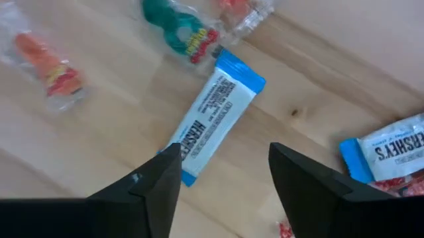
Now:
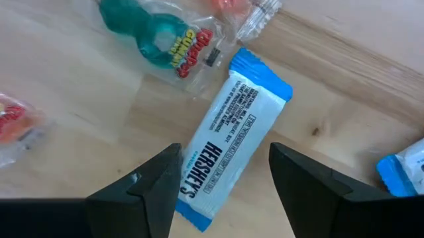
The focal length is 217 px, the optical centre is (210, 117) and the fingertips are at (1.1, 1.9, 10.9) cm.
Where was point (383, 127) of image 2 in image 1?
[352, 115]
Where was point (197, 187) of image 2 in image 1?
[186, 153]
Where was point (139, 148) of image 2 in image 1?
[155, 110]
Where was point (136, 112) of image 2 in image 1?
[155, 82]
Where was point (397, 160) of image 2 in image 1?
[357, 142]
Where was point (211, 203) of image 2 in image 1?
[196, 165]
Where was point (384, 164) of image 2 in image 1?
[346, 145]
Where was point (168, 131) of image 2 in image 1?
[177, 99]
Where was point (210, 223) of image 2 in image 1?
[195, 180]
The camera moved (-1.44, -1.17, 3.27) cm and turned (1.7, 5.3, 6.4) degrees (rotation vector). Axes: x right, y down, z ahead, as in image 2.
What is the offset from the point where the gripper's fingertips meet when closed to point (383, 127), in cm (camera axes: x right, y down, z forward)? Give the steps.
In image 1: (352, 115)
Lens distortion: small
Without the rotation = (352, 115) rotated by (-1.7, -5.3, -6.4) degrees = (324, 107)
Shift in x = 324 − 383 = -59 px
Pixels from centre = 324 − 210 = 114 px
Depth = (focal length × move right − pixels from centre × move ahead) ÷ shift = (217 × (-1.44) − 114 × 3.27) ÷ (-59) = (-312.48 − 372.78) ÷ (-59) = -685.26 ÷ (-59) = 11.6 cm
Right of the camera ≈ 9.4 cm
Down from the camera ≈ 0.6 cm
Offset = (right, down, depth) − fingertips = (9.4, 0.6, 11.6) − (1.1, 1.9, 10.9) = (8.3, -1.3, 0.7) cm
Between the fingers? no
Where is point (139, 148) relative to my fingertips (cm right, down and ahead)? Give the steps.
In image 1: (155, 110)
Lens distortion: small
Without the rotation = (155, 110) rotated by (-1.7, -5.3, -6.4) degrees = (133, 124)
Shift in y = 124 − 148 = -24 px
Pixels from centre = 124 − 117 = 7 px
Depth = (focal length × move down − pixels from centre × move ahead) ÷ shift = (217 × (-1.17) − 7 × 3.27) ÷ (-24) = (-253.89 − 22.89) ÷ (-24) = -276.78 ÷ (-24) = 11.5 cm
Right of the camera = (x − centre x) × depth ÷ focal length = (139 − 210) × 11.5 ÷ 217 = -3.8 cm
Down from the camera = (y − centre y) × depth ÷ focal length = (148 − 117) × 11.5 ÷ 217 = 1.6 cm
Offset = (right, down, depth) − fingertips = (-3.8, 1.6, 11.5) − (1.1, 1.9, 10.9) = (-4.9, -0.3, 0.6) cm
Between the fingers? maybe
